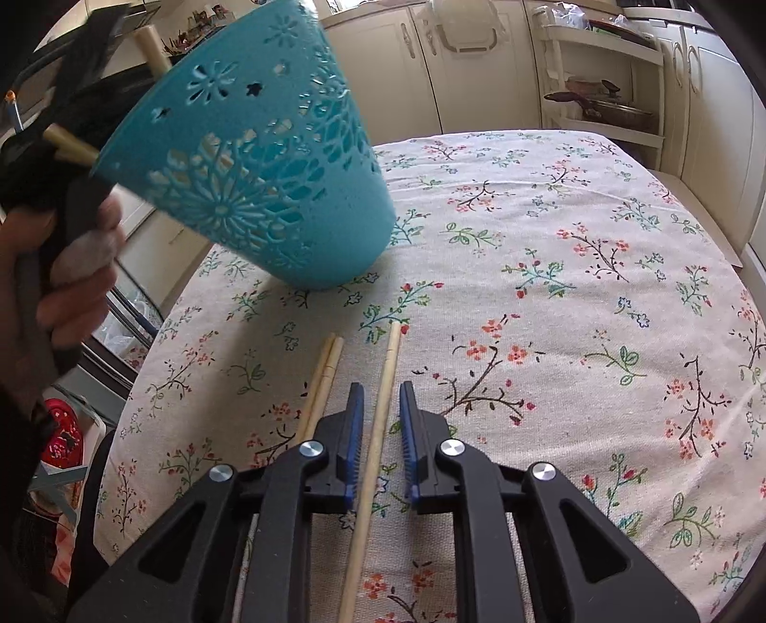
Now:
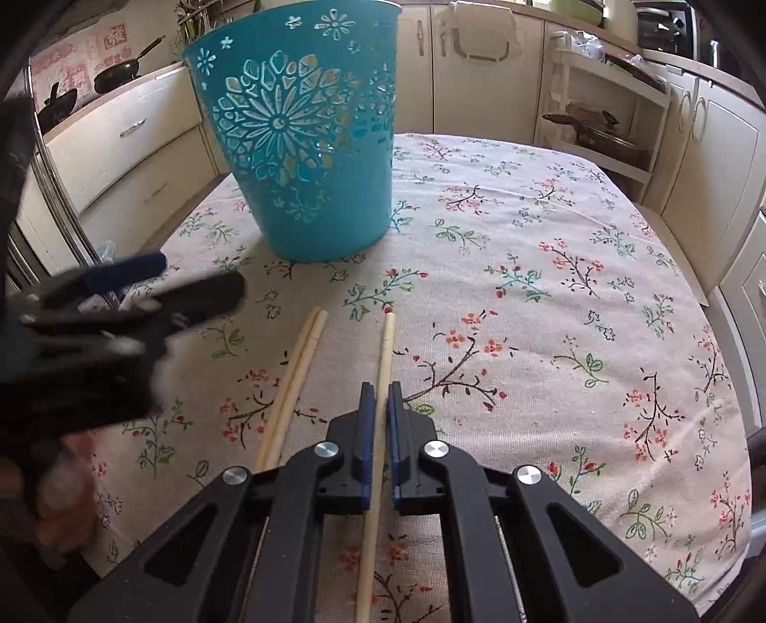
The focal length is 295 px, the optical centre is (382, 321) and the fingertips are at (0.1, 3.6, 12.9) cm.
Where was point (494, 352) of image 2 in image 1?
[518, 360]
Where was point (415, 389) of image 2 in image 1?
[436, 409]
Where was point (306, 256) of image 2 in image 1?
[318, 283]
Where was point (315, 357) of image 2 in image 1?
[333, 386]
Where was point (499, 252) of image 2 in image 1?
[516, 248]
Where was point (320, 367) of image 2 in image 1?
[338, 395]
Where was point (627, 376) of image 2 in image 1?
[666, 365]
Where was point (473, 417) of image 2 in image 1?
[499, 433]
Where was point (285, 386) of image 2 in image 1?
[306, 417]
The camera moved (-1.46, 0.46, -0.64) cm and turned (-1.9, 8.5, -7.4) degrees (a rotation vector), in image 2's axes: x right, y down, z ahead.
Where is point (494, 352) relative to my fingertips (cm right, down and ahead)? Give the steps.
In image 1: (518, 360)
Lens distortion: too large to triangulate
Depth by eye ≈ 13.9 cm
Right of the camera ≈ 5.6 cm
Down from the camera ≈ 1.6 cm
From the fingertips = (right, down, depth) − fingertips = (5.6, 1.6, 13.9) − (0.1, 3.6, 12.9) = (5.5, -2.0, 1.0) cm
Is that point where the fingertips would close? no
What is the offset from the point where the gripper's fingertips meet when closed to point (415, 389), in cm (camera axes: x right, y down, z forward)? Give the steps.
In image 1: (436, 409)
Lens distortion: small
With the camera's turn undone = (436, 409) rotated by (1.9, -8.5, 7.4) degrees = (381, 401)
Shift in x = 381 − 415 = -34 px
Pixels from centre = 381 − 382 = -1 px
Depth = (focal length × move right − pixels from centre × move ahead) ÷ shift = (295 × (-1.46) − (-1) × (-0.64)) ÷ (-34) = (-430.7 − 0.64) ÷ (-34) = -431.34 ÷ (-34) = 12.7 cm
Right of the camera = (x − centre x) × depth ÷ focal length = (415 − 382) × 12.7 ÷ 295 = 1.4 cm
Down from the camera = (y − centre y) × depth ÷ focal length = (389 − 321) × 12.7 ÷ 295 = 2.9 cm
From the fingertips = (right, down, depth) − fingertips = (1.4, 2.9, 12.7) − (0.1, 3.6, 12.9) = (1.3, -0.7, -0.2) cm
Is that point where the fingertips would close? yes
